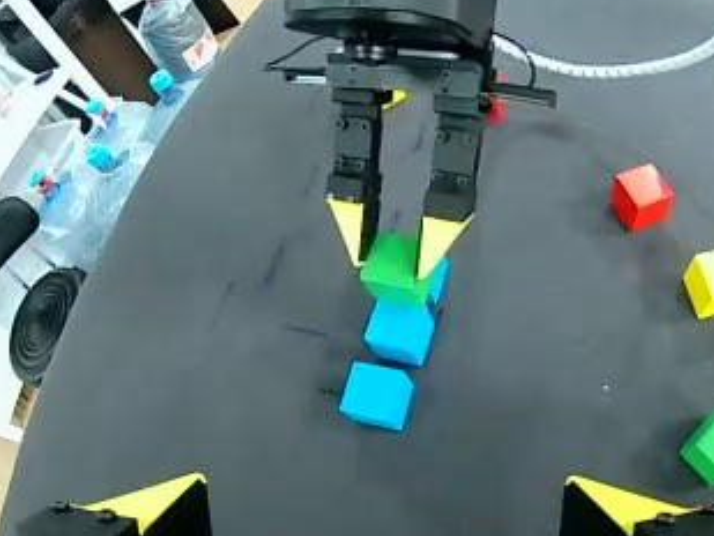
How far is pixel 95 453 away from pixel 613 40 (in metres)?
0.589

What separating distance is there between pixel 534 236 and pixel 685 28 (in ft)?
1.041

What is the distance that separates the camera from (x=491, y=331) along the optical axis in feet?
0.948

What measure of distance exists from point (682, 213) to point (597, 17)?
0.253 metres

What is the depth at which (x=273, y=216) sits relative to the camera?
0.391 metres

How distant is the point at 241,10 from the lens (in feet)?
7.276

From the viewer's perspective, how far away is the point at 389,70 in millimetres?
213

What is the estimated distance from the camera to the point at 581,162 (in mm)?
328

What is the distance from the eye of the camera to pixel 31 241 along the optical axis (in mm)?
1143

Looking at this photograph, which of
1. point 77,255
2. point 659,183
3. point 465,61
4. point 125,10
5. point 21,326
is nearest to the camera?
point 465,61

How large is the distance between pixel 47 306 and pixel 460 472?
45.78 inches

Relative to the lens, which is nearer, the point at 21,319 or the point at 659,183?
the point at 659,183

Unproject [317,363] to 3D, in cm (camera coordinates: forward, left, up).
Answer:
(31.4, 2.6, -6.3)

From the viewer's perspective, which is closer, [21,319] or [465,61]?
[465,61]

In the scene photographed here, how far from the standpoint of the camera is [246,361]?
1.090 ft

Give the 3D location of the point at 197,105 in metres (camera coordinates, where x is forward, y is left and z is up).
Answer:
(0.519, 0.184, 0.189)

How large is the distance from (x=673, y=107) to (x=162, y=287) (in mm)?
458

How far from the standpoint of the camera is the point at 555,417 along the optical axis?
9.87 inches

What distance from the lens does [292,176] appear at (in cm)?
40.7

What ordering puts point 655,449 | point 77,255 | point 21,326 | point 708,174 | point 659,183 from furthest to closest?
point 77,255 > point 21,326 > point 708,174 > point 659,183 > point 655,449

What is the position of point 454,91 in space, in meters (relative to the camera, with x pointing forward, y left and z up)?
(0.201, -0.042, 0.078)

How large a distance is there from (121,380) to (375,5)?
1.124 ft

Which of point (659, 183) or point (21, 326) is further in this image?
point (21, 326)
